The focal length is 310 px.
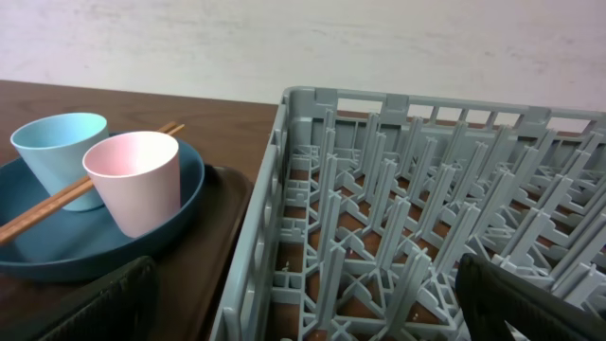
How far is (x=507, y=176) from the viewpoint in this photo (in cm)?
26.9

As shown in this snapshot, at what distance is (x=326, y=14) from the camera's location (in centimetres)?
51.2

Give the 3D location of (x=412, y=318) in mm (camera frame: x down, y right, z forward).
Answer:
(119, 89, 243)

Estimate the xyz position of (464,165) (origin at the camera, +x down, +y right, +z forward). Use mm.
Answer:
(-5, 220, 409)

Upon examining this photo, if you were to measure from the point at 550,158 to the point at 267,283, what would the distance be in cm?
42.9

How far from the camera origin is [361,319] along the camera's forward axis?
22.9cm

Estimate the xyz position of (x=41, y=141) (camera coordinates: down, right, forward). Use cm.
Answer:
(-2.7, -25.7, 30.2)

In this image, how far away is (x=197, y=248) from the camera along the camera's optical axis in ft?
0.962

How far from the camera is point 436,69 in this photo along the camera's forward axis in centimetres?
54.4

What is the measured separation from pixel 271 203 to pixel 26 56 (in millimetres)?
670

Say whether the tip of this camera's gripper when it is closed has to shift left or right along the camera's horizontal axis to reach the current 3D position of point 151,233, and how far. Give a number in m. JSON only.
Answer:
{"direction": "left", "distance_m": 0.120}

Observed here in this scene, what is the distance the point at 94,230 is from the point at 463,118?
44.5 centimetres

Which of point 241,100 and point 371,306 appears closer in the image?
point 371,306

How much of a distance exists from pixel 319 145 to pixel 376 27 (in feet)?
0.789

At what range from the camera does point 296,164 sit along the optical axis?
1.342ft

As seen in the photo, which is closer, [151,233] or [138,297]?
[138,297]

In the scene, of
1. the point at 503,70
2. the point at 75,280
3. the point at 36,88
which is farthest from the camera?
the point at 36,88

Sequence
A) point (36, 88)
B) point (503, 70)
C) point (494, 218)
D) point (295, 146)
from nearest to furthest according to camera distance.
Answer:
point (494, 218) < point (295, 146) < point (503, 70) < point (36, 88)

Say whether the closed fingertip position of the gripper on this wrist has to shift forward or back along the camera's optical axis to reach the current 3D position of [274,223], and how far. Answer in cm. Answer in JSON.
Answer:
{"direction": "forward", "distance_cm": 16.4}

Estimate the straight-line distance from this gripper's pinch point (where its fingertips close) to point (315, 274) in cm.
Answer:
18.2

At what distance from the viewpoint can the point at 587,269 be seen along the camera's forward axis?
184 mm

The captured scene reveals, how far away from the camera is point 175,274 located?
0.878 feet

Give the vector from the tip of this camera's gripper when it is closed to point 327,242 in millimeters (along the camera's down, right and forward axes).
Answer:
(26, 23, 161)

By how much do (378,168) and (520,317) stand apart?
279 millimetres

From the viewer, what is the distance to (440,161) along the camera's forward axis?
0.416 metres

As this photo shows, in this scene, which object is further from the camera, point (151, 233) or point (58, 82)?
point (58, 82)

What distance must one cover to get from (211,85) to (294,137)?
0.869 ft
